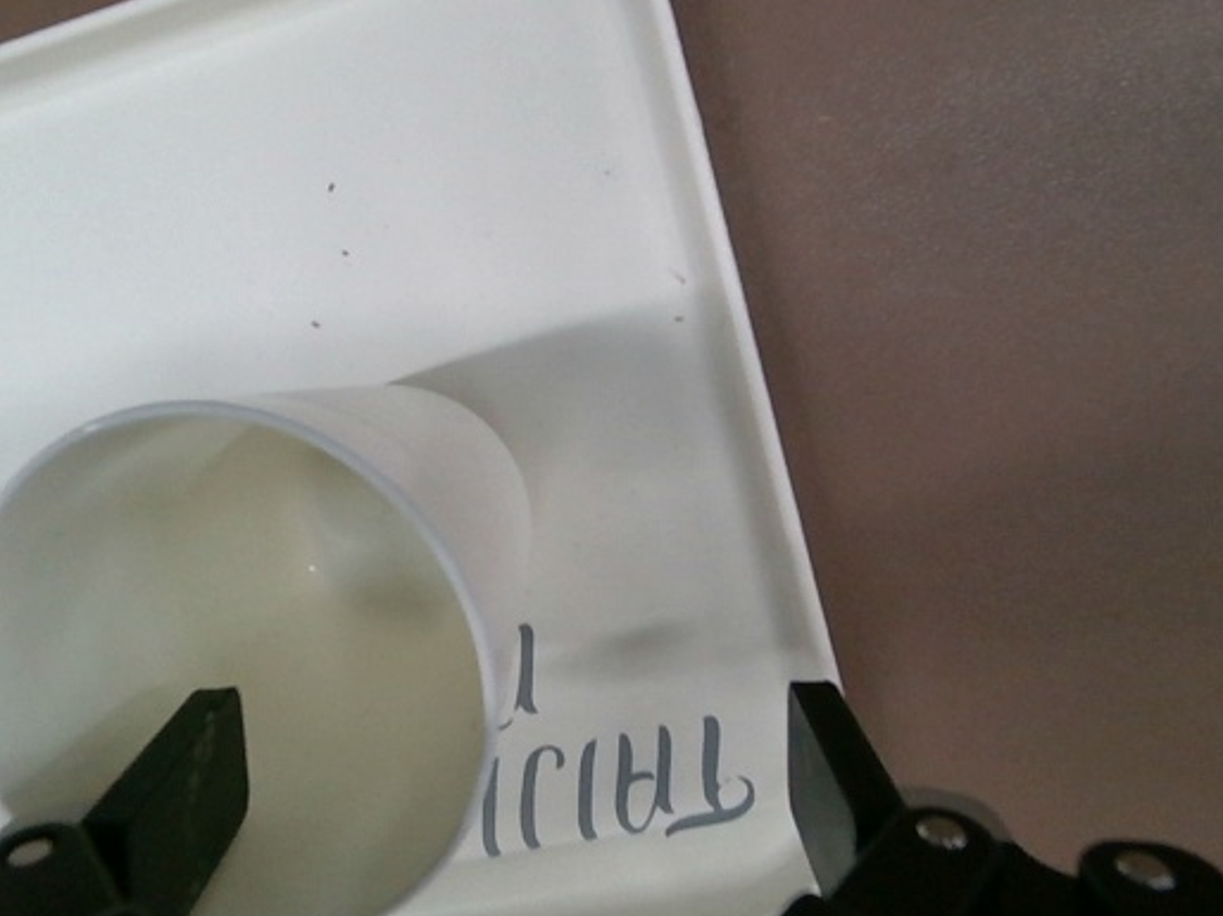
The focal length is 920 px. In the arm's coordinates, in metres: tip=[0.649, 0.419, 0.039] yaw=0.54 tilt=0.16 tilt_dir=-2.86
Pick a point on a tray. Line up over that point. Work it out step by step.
Tray: pixel (393, 148)
Going straight down, the gripper lands at: (516, 700)
Gap right in the image: about -0.032 m
Gap up in the image: about 0.103 m
Image right, in the arm's axes = (cos(yaw), sin(yaw)) = (cos(0.54), sin(0.54)) = (0.858, 0.514)
Image up, in the arm's axes = (-sin(yaw), cos(yaw)) = (-0.514, 0.858)
Move = gap right * image right + gap up * image up = -0.032 * (0.858, 0.514) + 0.103 * (-0.514, 0.858) = (-0.080, 0.072) m
Target = tip + move = (0.649, 0.419) + (-0.080, 0.072) = (0.569, 0.491) m
Distance to move = sqrt((-0.080)^2 + 0.072^2) = 0.108 m
Lined up before moving (within 0.02 m)? 0.108 >= 0.02, so no
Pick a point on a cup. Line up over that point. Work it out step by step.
Cup: pixel (315, 553)
Going straight down, the gripper lands at: (516, 700)
Gap right in the image: about -0.051 m
Gap up in the image: about 0.016 m
Image right, in the arm's axes = (cos(yaw), sin(yaw)) = (cos(0.54), sin(0.54)) = (0.858, 0.514)
Image up, in the arm's axes = (-sin(yaw), cos(yaw)) = (-0.514, 0.858)
Move = gap right * image right + gap up * image up = -0.051 * (0.858, 0.514) + 0.016 * (-0.514, 0.858) = (-0.052, -0.012) m
Target = tip + move = (0.649, 0.419) + (-0.052, -0.012) = (0.597, 0.407) m
Distance to move = sqrt((-0.052)^2 + (-0.012)^2) = 0.053 m
Lined up before moving (within 0.02 m)? 0.053 >= 0.02, so no
